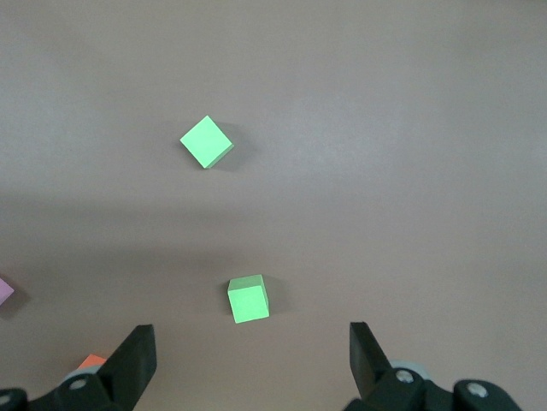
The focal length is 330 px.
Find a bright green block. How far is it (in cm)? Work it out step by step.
Position in the image: (206, 140)
Endpoints: (193, 128), (220, 158)
Apparent span = sqrt((220 - 193)^2 + (158 - 128)^2) = 40 px
Physical span: about 6.3 cm
Distance from the camera = focal length * physical span / apparent span = 330 * 6.3 / 40 = 52.0 cm
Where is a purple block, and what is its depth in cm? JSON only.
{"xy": [6, 290], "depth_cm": 60.6}
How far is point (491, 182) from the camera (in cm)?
61.2
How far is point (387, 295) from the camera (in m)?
0.633
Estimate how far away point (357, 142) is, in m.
0.597
